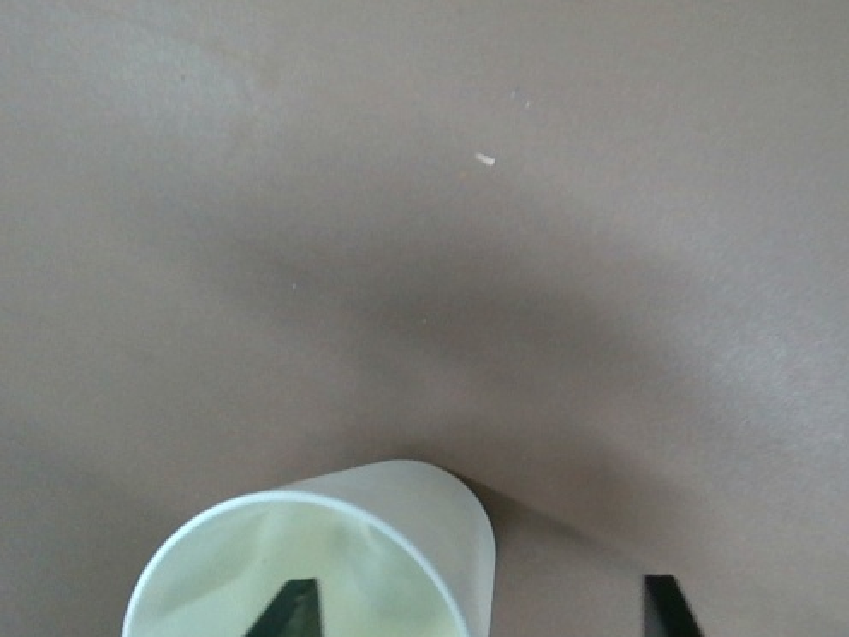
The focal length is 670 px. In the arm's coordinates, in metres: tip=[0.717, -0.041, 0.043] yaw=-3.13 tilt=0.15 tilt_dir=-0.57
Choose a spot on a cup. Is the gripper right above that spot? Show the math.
Cup: at (401, 535)
Where the gripper would land: (481, 598)
Error right in the picture ≈ -0.008 m
Error up in the picture ≈ 0.027 m
Picture right, in the arm's axes = (cos(yaw), sin(yaw)) = (cos(-3.13), sin(-3.13)) = (-1.000, -0.012)
Picture up, in the arm's axes = (-sin(yaw), cos(yaw)) = (0.012, -1.000)
Move = error right × picture right + error up × picture up = -0.008 × (-1.000, -0.012) + 0.027 × (0.012, -1.000) = (0.008, -0.027) m
New position = tip + move = (0.717, -0.041) + (0.008, -0.027) = (0.725, -0.068) m
Distance to move = √(0.008² + (-0.027)²) = 0.028 m
Lined up (within 0.02 m)? 0.028 ≥ 0.02, so no
